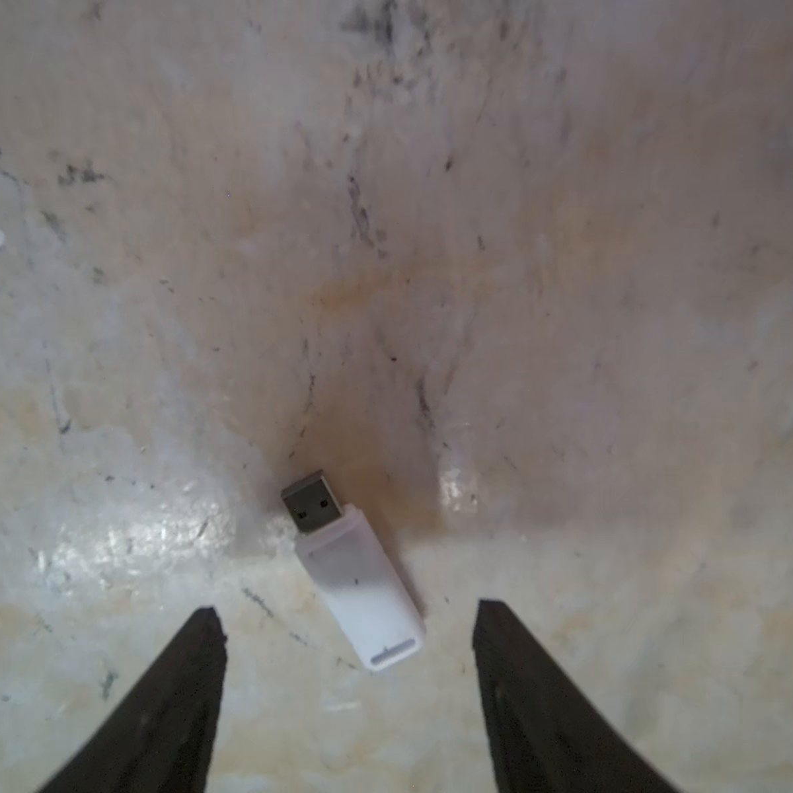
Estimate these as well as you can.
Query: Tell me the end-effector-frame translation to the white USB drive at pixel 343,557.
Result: Should be 0.1 centimetres left, 0.2 centimetres up and 2.1 centimetres forward.
